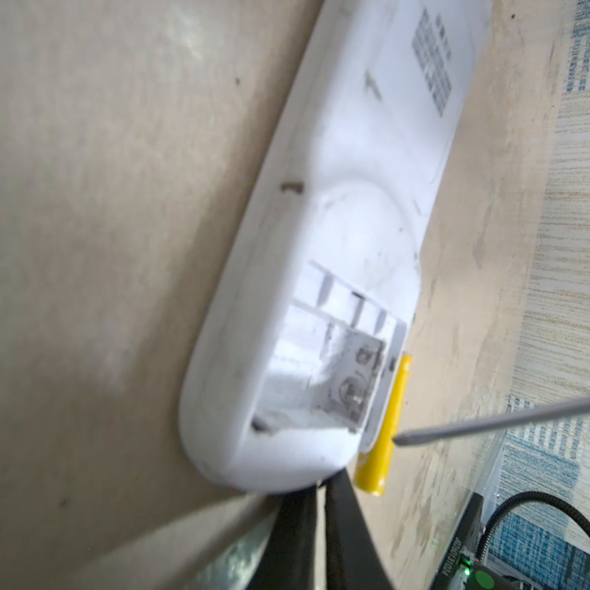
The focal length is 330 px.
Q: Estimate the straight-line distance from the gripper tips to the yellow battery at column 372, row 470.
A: 2.0 cm
